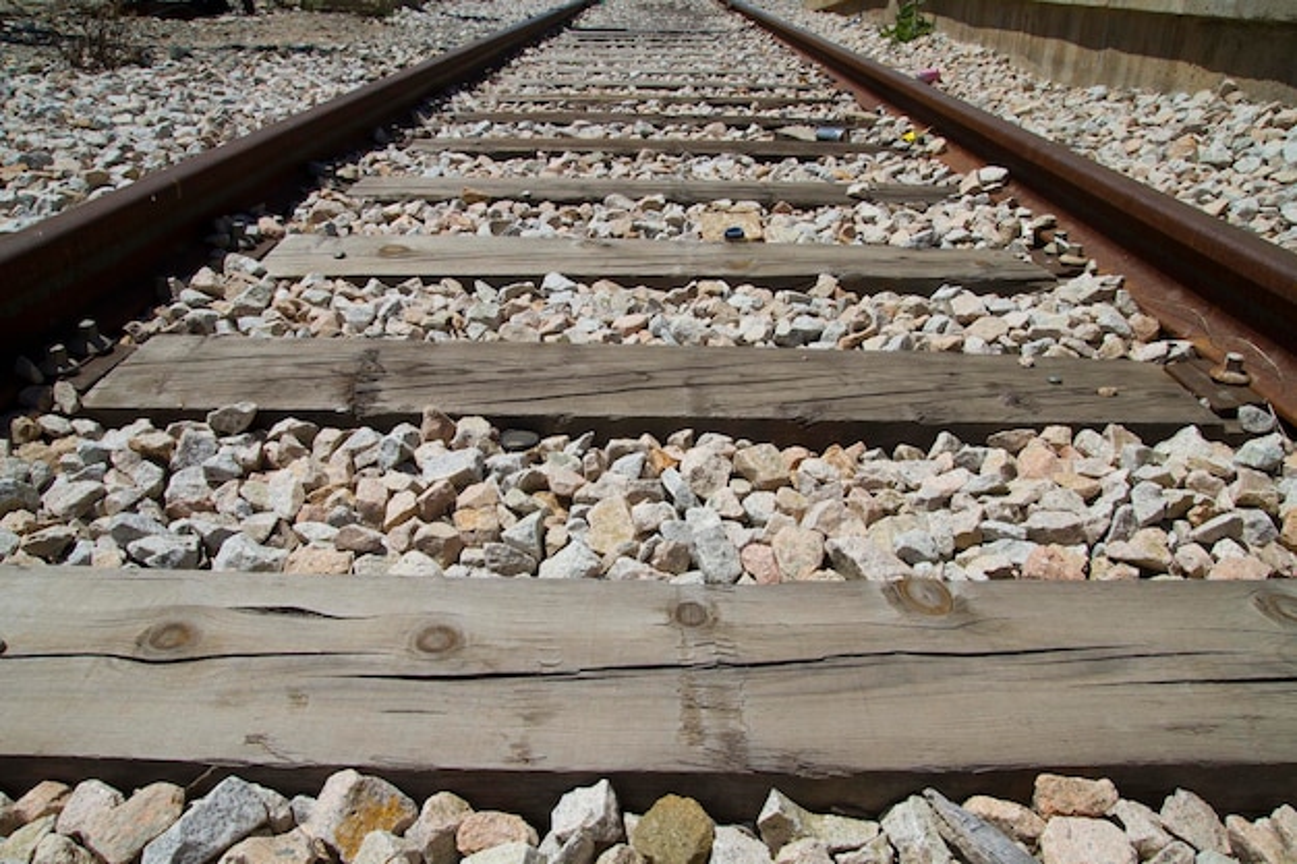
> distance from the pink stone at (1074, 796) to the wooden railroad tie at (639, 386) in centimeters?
~64.9 cm.
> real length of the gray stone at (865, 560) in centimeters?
~8.1 cm.
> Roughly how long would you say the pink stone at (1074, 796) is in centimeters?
~6.2 cm.
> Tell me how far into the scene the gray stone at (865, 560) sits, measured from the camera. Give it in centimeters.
~110.4 cm.
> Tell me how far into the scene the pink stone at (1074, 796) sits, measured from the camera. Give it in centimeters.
~88.3 cm.
